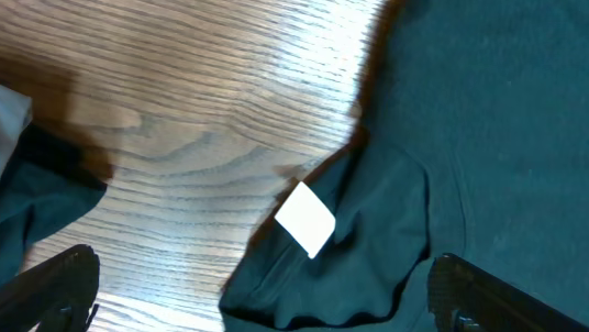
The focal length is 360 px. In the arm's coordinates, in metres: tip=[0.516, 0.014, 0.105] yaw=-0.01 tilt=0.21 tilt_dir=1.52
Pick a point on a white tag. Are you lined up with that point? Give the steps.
White tag: at (306, 219)
Where the gripper would land: (262, 151)
Offset right in the image ≈ 0.025 m
Offset up in the image ≈ -0.042 m
Image right, in the arm's axes = (cos(yaw), sin(yaw)) = (cos(-0.01), sin(-0.01)) = (1.000, -0.010)
Image up, in the arm's axes = (-sin(yaw), cos(yaw)) = (0.010, 1.000)
Move = offset right × image right + offset up × image up = 0.025 × (1.000, -0.010) + (-0.042) × (0.010, 1.000) = (0.025, -0.042) m
New position = tip + move = (0.516, 0.014) + (0.025, -0.042) = (0.541, -0.028) m
Length of the move = √(0.025² + (-0.042)²) = 0.049 m
Lined up (within 0.02 m)? 0.049 ≥ 0.02, so no
